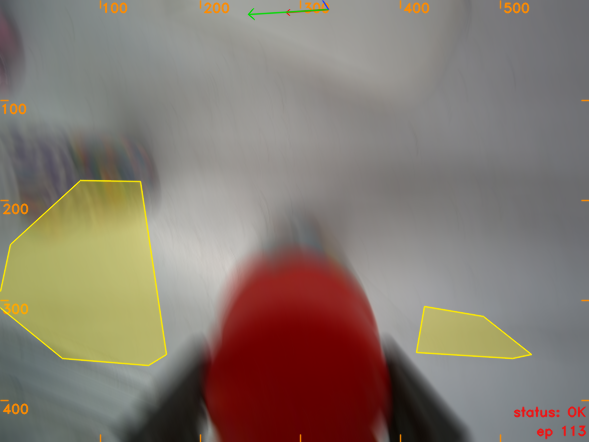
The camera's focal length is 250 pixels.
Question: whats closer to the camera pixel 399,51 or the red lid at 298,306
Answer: red lid at 298,306

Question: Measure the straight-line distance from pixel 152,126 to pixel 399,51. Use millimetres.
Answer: 196

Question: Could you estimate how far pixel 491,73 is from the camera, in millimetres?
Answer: 184

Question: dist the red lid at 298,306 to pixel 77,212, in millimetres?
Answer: 138

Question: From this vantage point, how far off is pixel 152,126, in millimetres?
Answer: 197

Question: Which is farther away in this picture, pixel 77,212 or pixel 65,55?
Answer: pixel 65,55

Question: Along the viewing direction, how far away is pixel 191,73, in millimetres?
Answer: 189

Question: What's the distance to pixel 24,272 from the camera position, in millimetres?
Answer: 219

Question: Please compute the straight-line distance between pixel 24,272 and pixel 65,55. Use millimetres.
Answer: 175

